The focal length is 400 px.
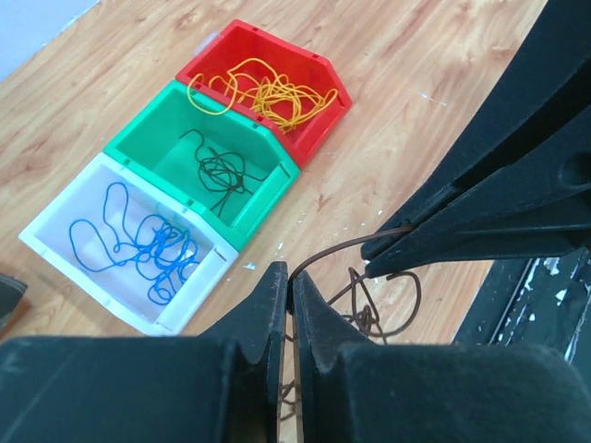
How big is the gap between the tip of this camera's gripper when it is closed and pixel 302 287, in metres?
0.030

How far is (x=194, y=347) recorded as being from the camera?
1.38 inches

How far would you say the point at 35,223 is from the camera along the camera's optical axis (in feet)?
1.304

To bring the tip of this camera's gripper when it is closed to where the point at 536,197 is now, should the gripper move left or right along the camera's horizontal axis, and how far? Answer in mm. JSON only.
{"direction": "right", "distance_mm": 68}

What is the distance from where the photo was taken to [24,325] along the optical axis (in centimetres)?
43.3

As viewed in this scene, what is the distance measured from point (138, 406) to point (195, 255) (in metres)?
0.431

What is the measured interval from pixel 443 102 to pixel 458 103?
0.77 inches

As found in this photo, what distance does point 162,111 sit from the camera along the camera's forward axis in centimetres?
46.7

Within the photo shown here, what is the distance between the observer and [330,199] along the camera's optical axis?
48.7 centimetres

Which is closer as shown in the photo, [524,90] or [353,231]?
[524,90]

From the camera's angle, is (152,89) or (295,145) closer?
(295,145)

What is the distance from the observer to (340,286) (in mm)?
444

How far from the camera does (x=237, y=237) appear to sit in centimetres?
42.5

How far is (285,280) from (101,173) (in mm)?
370

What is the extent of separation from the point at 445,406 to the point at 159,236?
463 millimetres

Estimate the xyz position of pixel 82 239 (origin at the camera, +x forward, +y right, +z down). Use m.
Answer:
(0.454, -0.245, 0.021)

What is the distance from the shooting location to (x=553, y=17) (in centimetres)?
10.1

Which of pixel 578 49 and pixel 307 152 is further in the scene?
pixel 307 152

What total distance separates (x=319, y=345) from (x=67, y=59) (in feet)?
2.221

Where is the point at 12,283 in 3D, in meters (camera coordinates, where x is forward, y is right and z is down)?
(0.387, -0.280, 0.062)

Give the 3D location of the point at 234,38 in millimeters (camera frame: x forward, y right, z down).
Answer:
(508, -79, -234)

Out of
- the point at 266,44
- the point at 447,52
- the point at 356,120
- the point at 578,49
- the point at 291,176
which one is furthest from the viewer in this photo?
the point at 447,52

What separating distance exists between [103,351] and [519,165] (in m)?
0.114

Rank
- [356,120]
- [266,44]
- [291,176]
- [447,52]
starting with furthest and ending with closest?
[447,52], [356,120], [266,44], [291,176]

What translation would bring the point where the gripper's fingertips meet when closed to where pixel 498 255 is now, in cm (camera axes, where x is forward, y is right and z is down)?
(0.4, 8.0, -0.7)

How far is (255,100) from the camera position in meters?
0.540

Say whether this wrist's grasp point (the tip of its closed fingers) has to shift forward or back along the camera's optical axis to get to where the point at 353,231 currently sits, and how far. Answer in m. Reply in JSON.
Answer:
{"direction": "forward", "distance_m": 0.321}
